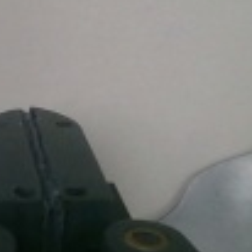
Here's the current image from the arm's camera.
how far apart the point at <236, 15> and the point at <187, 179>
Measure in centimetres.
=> 4 cm.
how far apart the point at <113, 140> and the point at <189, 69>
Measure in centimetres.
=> 2 cm.
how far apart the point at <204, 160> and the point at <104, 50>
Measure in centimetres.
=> 3 cm.
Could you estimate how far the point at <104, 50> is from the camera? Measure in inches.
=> 5 in.
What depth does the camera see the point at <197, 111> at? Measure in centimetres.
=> 12 cm.
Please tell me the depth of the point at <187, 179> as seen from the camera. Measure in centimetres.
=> 11 cm.
